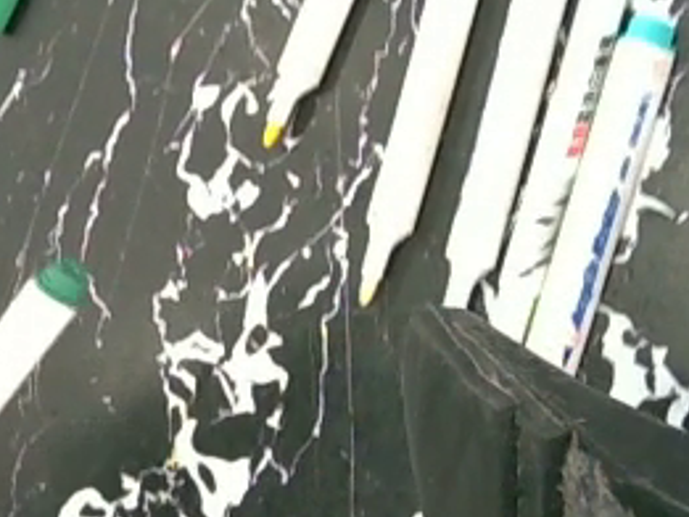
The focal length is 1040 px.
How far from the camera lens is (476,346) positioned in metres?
0.12

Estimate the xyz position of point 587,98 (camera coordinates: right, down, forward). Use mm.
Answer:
(55, -37, 247)

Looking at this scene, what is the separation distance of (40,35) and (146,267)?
93mm

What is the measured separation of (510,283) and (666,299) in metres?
0.03

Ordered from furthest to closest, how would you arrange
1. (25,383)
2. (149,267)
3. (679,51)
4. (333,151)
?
(25,383)
(149,267)
(333,151)
(679,51)

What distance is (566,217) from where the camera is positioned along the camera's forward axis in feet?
0.82

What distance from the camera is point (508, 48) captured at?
10.04 inches

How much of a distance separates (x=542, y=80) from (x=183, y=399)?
136 mm

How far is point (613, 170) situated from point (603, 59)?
0.03 m

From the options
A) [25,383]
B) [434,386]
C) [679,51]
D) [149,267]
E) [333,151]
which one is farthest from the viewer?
[25,383]

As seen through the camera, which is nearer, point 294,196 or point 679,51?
point 679,51

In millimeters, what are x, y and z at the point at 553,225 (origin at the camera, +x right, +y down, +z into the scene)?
(48, -8, 250)

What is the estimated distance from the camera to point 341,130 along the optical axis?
28.5 centimetres

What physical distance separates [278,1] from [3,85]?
0.11 metres

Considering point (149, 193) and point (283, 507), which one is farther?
point (149, 193)

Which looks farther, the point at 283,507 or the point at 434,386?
the point at 283,507

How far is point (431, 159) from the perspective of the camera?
0.888ft

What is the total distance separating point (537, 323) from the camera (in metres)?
0.25

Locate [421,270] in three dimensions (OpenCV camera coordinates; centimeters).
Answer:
(1.9, 0.3, 27.2)

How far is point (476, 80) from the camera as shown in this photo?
268 mm

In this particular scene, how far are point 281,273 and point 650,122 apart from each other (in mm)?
104

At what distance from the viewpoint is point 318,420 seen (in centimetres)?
28.4

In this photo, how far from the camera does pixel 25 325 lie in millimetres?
251
